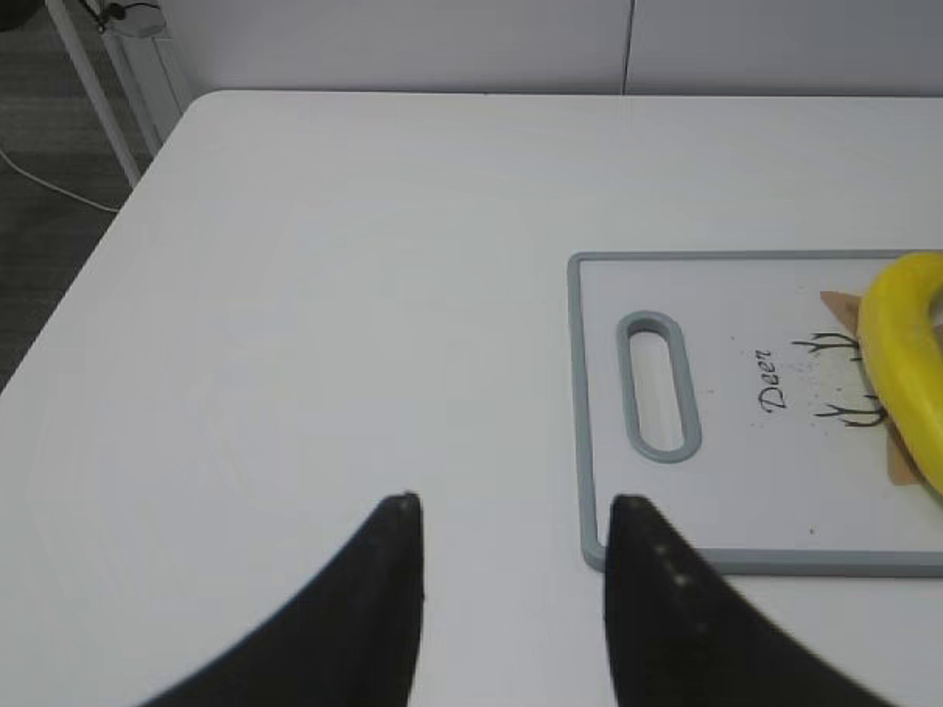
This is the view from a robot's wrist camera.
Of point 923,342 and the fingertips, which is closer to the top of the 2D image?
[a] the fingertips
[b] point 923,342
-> [b] point 923,342
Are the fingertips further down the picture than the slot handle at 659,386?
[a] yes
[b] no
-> [a] yes
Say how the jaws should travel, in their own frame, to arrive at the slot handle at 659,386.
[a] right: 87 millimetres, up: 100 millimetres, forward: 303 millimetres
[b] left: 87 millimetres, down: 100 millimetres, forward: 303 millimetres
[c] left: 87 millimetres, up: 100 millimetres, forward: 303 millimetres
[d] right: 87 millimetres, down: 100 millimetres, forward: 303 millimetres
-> [d] right: 87 millimetres, down: 100 millimetres, forward: 303 millimetres
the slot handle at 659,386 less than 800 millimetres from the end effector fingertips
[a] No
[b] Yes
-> [b] Yes
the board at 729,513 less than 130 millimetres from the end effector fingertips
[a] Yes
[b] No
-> [b] No
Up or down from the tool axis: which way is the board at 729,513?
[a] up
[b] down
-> [b] down
